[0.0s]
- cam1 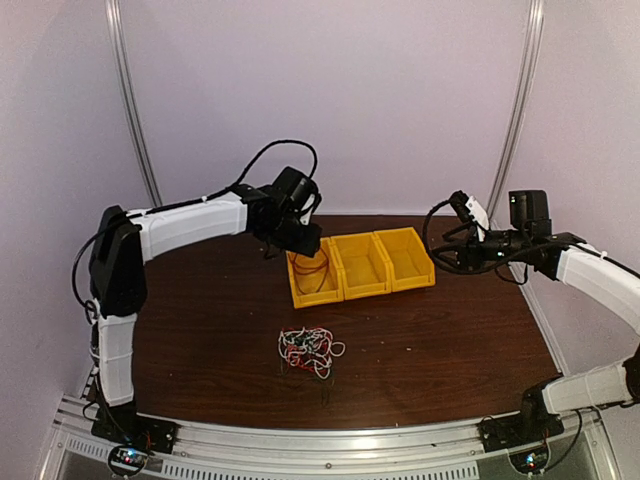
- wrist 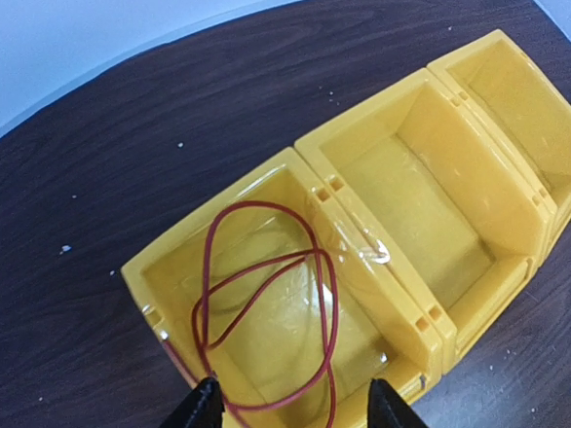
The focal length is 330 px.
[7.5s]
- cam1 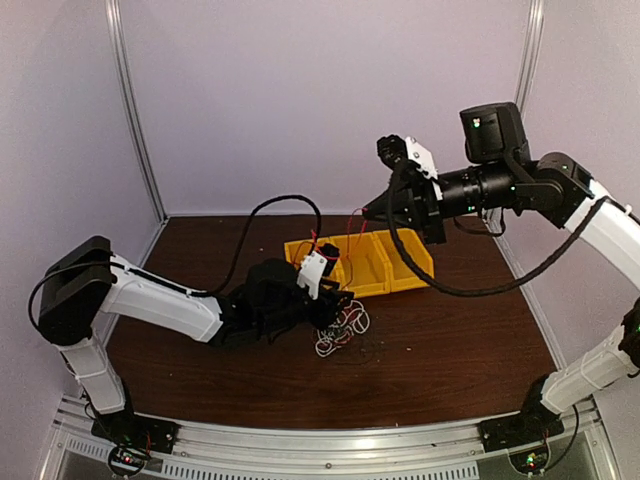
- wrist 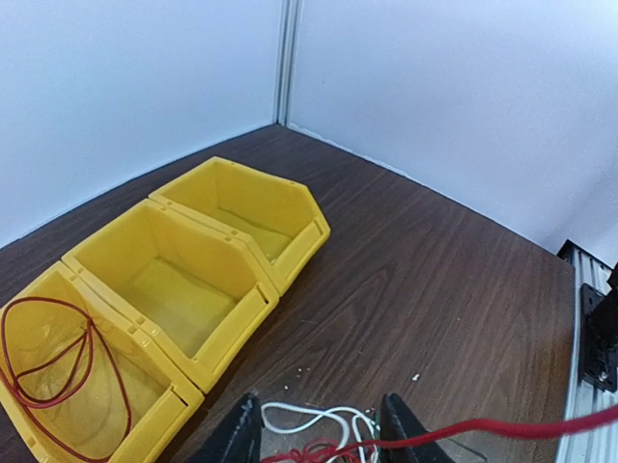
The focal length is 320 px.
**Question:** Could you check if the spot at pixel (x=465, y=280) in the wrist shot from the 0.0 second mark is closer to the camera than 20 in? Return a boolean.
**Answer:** true

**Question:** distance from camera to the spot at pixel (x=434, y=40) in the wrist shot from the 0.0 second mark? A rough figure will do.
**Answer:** 12 in

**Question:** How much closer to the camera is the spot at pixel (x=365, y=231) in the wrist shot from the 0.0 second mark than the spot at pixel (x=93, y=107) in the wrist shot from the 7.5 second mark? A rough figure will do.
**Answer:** 9 in

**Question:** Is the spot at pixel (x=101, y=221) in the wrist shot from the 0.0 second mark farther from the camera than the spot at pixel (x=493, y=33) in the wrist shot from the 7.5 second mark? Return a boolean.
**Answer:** false

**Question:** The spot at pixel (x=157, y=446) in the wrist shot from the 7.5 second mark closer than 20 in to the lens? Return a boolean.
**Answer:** true

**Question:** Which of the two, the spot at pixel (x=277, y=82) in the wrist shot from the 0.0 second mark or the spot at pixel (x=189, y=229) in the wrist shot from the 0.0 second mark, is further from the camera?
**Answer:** the spot at pixel (x=277, y=82) in the wrist shot from the 0.0 second mark

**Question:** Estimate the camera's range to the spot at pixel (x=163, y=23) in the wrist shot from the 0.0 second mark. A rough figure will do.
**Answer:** 12 in

